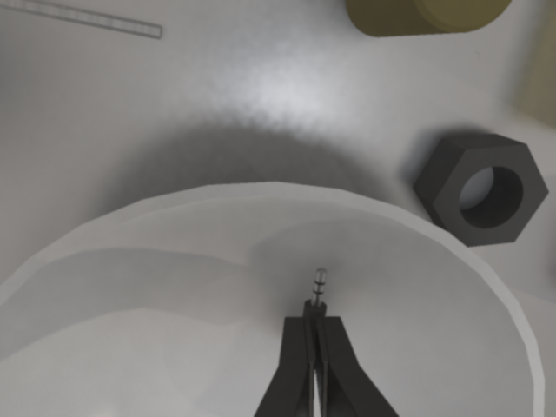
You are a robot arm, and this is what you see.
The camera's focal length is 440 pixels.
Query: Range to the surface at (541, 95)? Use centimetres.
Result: 14.1 cm
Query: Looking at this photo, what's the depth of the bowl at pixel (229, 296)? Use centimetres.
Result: 15.3 cm
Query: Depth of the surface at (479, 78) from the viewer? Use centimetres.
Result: 13.7 cm
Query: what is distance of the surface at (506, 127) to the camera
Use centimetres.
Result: 14.4 cm
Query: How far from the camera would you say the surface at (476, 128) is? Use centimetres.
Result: 14.3 cm
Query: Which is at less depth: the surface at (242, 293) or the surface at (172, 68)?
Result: the surface at (172, 68)
